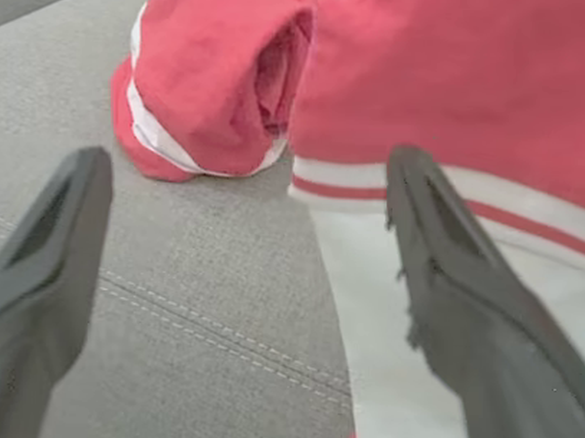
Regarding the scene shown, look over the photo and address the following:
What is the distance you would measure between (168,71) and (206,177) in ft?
0.232

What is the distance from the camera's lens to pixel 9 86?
1.624ft

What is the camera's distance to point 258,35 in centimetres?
38.8

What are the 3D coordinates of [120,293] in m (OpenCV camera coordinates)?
(-0.096, 0.040, 0.398)

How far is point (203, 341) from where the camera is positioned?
0.386 metres

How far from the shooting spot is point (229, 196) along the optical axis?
43.0 cm

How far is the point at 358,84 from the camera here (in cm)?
16.6

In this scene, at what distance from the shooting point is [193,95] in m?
0.398

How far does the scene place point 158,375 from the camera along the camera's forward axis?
0.392 meters

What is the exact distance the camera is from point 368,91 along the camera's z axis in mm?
166

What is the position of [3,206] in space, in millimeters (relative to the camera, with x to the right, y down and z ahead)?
(-176, -8, 426)

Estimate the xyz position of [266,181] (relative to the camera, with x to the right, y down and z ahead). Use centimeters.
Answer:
(-1.7, -2.4, 44.1)

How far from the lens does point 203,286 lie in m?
0.395
